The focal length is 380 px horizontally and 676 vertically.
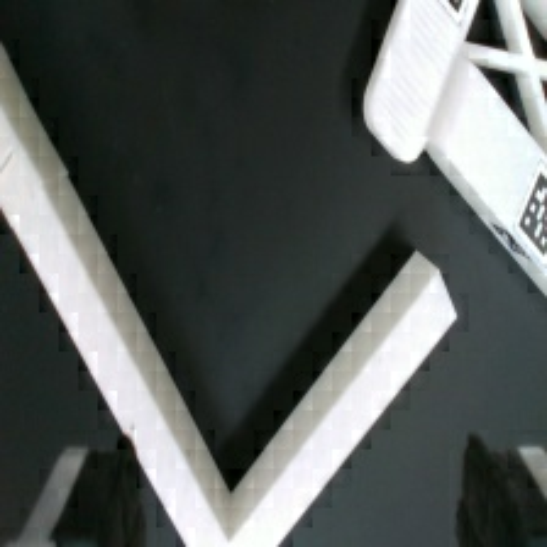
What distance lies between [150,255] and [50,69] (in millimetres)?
80

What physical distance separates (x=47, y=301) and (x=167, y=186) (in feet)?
0.272

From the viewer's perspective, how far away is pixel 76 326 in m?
0.208

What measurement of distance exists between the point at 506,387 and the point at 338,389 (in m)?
0.126

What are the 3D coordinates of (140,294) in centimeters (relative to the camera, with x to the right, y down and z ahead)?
(-8.5, 0.9, 24.0)

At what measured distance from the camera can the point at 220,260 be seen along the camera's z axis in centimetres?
24.1

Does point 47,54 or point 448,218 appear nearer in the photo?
point 47,54

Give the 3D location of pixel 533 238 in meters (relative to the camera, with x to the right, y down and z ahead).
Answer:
(0.147, -0.010, 0.222)

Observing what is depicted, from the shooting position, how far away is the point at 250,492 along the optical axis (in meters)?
0.241

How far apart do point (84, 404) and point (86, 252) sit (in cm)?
6.4

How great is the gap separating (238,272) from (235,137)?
4.7 centimetres

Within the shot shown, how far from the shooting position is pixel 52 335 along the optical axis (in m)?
0.238

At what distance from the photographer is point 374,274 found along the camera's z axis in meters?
0.250

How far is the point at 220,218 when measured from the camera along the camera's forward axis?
23.8 centimetres

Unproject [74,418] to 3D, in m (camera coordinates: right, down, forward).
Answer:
(-0.129, 0.053, 0.246)

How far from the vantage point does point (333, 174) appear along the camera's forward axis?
9.43 inches

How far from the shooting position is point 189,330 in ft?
0.804

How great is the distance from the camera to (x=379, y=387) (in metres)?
0.225

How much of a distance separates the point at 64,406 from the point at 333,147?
0.192 meters

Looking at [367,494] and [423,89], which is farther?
[367,494]
